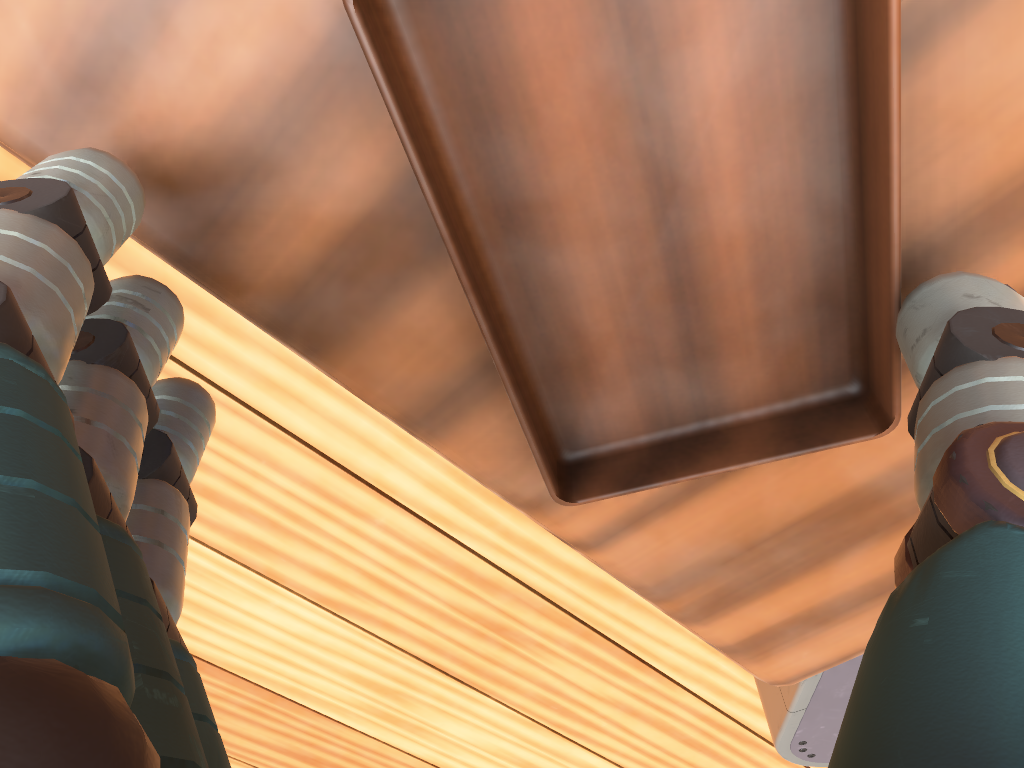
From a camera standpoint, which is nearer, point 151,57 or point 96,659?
point 96,659

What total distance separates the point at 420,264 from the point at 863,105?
0.440 ft

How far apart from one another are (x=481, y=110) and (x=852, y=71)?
0.099 meters

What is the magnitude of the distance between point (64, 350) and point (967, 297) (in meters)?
0.209

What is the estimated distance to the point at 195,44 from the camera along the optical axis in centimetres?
18.3

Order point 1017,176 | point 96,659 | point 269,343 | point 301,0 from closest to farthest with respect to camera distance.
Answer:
point 96,659
point 301,0
point 1017,176
point 269,343

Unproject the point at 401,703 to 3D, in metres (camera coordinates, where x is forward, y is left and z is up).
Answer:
(1.198, 0.194, -0.562)

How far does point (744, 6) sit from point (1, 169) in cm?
73.1

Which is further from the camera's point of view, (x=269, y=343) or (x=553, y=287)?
(x=269, y=343)

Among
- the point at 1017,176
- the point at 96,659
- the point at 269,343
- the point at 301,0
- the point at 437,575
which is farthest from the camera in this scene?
the point at 437,575

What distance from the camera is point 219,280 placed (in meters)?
0.225

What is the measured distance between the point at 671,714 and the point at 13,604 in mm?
1322

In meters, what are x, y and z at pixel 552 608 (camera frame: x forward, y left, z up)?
(1.035, -0.062, -0.341)

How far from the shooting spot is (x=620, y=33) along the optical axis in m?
0.178

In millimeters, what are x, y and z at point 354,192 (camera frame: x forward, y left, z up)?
(207, 48, 58)

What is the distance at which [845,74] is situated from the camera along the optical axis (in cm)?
18.2

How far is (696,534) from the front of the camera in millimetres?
294

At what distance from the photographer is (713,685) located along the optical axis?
3.786 feet

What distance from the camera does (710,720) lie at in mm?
1220

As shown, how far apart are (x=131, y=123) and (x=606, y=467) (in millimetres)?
189

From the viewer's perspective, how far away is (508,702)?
46.95 inches

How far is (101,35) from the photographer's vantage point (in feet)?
0.598
